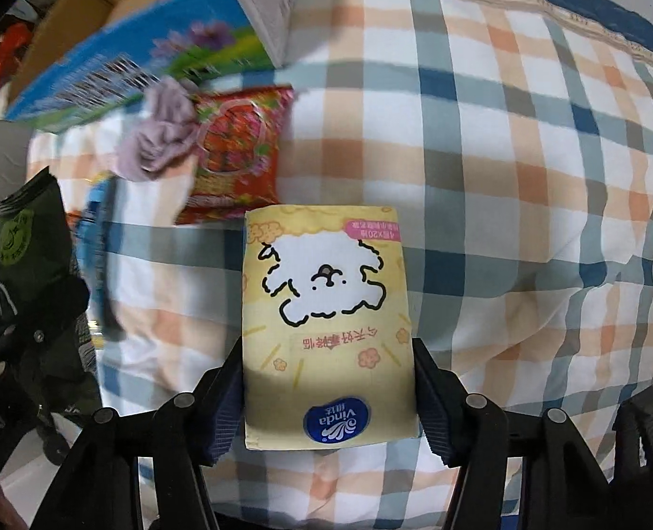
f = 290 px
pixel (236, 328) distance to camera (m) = 0.188
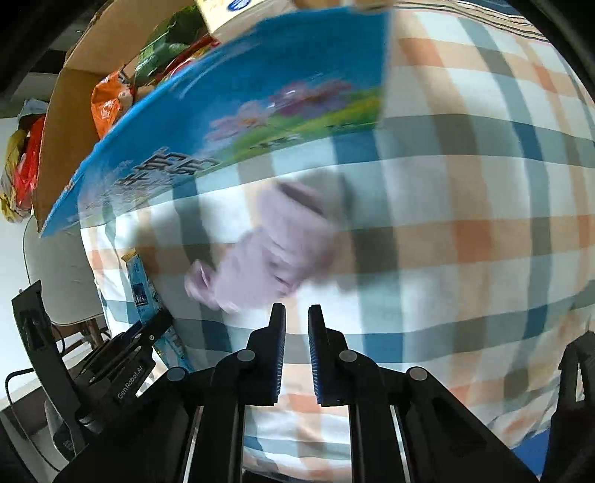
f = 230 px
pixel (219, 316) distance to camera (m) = 0.183
